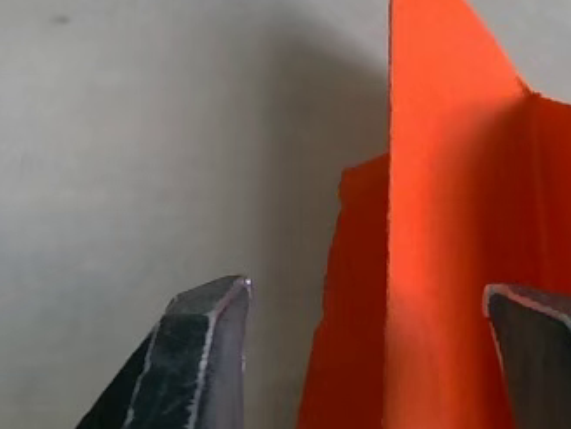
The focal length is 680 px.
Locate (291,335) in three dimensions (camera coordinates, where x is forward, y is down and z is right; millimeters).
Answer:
(139, 25, 1)

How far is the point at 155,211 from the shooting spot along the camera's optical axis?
0.152 m

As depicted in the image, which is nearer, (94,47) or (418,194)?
(418,194)

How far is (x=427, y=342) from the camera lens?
0.108 meters

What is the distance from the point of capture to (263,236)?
15.3cm

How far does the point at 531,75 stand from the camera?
0.196m

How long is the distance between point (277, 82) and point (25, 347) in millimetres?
90

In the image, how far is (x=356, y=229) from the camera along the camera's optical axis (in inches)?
6.01

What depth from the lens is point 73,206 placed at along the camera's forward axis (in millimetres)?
150

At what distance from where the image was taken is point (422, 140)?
12.9cm

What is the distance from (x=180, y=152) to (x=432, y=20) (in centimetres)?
6.5

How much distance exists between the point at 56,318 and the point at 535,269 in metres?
0.098

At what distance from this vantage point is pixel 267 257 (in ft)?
0.491

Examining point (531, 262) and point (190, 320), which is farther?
point (531, 262)

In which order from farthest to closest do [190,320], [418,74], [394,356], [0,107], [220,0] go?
[220,0] → [0,107] → [418,74] → [394,356] → [190,320]

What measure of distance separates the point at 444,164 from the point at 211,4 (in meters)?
0.095

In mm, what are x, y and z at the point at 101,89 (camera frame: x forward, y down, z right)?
(170, -30, -45)

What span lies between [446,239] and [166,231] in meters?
0.061

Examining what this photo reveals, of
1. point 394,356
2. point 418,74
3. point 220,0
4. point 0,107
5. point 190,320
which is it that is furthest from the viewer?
point 220,0

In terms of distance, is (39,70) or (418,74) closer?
(418,74)

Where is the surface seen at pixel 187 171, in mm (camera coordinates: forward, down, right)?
(159, -10, -22)

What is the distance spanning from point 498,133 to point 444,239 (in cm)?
4.1

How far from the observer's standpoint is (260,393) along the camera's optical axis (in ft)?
0.431
